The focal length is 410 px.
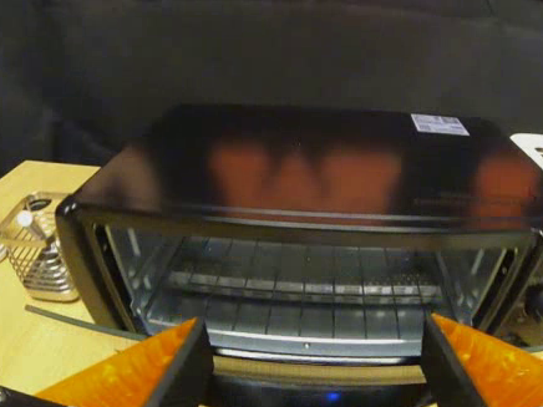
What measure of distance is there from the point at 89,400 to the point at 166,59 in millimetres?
648

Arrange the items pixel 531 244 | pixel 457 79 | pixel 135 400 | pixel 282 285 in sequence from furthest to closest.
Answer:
pixel 457 79 → pixel 282 285 → pixel 531 244 → pixel 135 400

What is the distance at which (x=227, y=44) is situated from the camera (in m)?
0.594

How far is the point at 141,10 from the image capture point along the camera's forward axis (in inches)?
22.95

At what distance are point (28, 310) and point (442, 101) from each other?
2.167ft

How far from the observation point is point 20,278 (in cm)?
37.0

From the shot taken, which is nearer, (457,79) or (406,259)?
(406,259)

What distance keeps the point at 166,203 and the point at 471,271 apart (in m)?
0.202

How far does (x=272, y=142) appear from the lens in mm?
281

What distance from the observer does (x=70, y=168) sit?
25.64 inches

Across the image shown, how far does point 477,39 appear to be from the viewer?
52.3cm

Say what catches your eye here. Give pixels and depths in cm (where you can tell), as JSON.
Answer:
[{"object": "toaster oven", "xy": [315, 234], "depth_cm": 19.6}, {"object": "wire basket", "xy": [40, 259]}, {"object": "wire rack", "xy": [290, 289]}]

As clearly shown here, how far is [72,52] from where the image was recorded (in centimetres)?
66.4

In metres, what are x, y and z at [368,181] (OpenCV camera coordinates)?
(0.056, -0.015, 0.232)

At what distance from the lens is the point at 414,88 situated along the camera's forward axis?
587 mm

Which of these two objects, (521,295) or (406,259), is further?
(406,259)

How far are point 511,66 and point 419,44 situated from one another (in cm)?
16.6

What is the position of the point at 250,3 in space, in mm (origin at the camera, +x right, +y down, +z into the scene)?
(-38, -343, 545)
